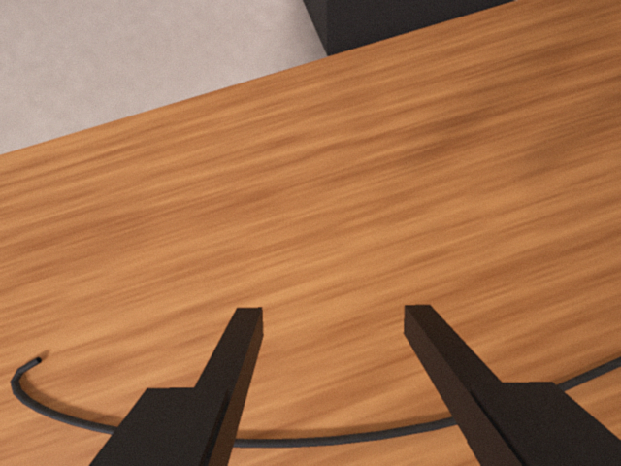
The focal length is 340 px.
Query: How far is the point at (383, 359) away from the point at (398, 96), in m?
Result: 0.198 metres
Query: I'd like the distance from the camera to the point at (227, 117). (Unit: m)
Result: About 0.271 metres from the camera.
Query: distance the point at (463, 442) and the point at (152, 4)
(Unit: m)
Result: Somewhere around 1.824 metres.
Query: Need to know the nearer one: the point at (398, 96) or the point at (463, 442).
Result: That's the point at (463, 442).
